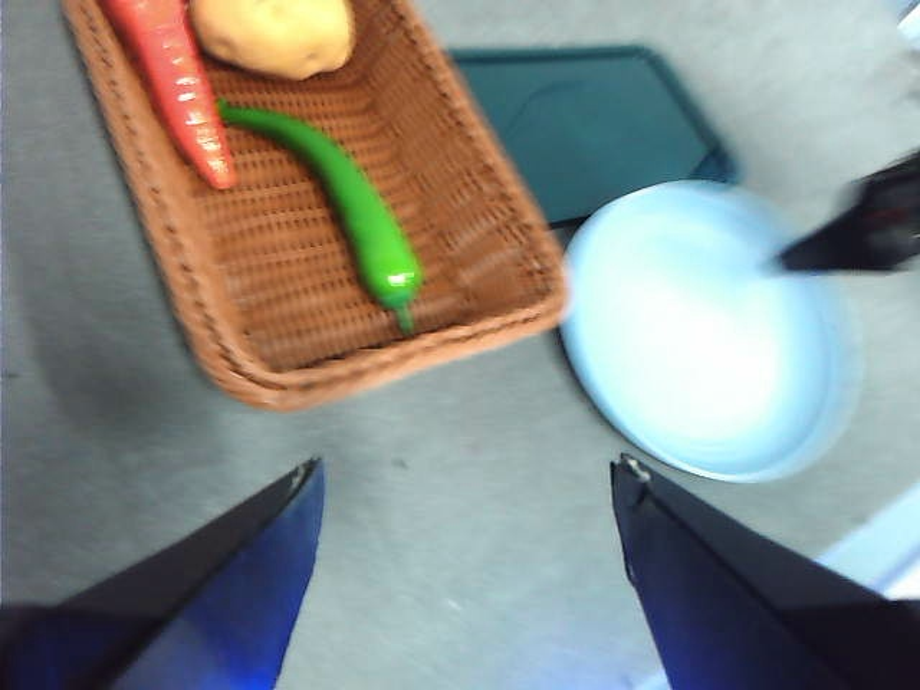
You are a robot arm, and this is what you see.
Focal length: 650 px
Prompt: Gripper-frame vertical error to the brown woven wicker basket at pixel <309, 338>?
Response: Down by 1.7 inches

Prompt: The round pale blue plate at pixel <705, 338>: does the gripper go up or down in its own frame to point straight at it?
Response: Down

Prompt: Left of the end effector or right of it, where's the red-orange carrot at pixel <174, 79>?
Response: Left

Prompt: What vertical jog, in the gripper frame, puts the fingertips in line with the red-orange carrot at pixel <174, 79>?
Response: Up by 3.2 inches

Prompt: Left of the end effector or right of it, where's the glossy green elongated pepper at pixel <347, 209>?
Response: Left

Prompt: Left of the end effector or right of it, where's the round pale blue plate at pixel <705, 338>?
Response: Right

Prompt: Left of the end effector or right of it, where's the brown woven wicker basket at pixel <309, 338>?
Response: Left

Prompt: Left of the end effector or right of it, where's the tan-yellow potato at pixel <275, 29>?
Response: Left

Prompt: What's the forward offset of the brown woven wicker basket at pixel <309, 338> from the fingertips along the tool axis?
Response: About 8.4 inches

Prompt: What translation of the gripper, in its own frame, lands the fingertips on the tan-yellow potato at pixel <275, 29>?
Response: Left by 4.3 inches, up by 4.3 inches, forward by 11.8 inches

